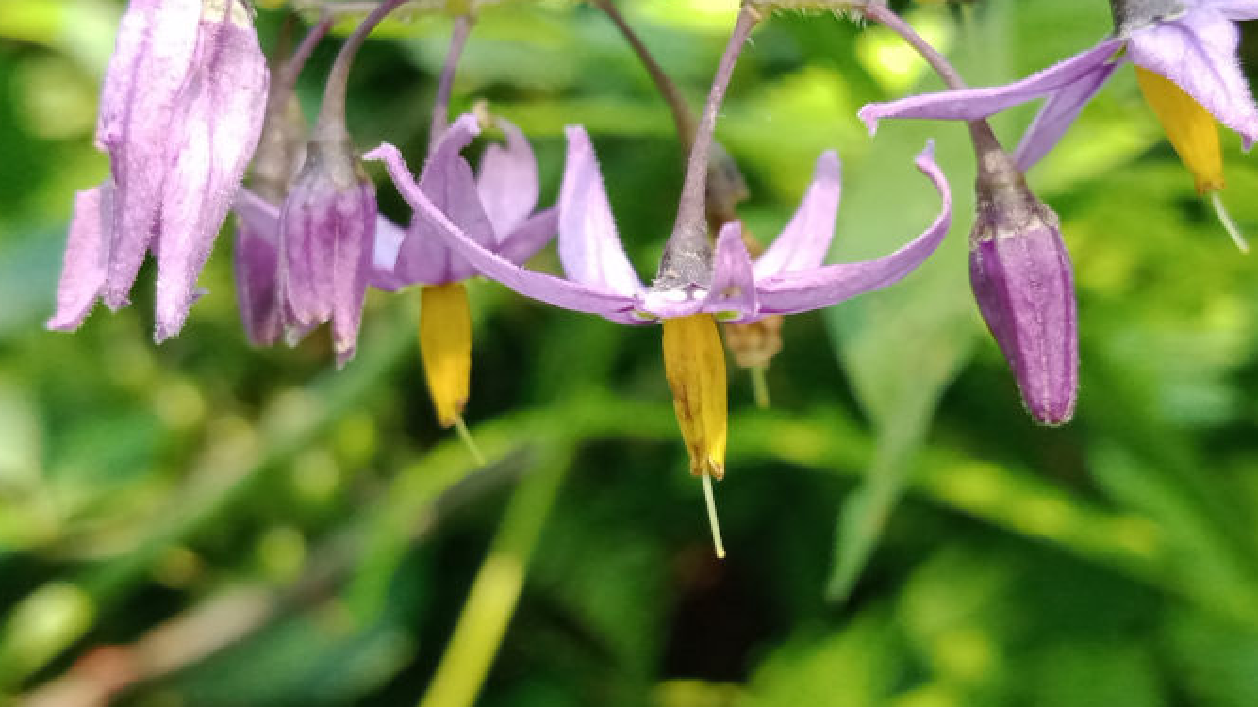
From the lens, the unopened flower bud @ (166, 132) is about 0.058 m away.
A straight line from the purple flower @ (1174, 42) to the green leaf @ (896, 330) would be 0.014 m long.
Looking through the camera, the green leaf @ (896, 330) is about 0.066 m away.
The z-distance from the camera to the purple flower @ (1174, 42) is 0.059 m.
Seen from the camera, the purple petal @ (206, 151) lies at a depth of 0.059 m.
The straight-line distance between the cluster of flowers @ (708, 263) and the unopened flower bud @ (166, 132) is 0.017 m.
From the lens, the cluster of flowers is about 0.061 m away.
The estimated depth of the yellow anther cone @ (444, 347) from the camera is 0.067 m.
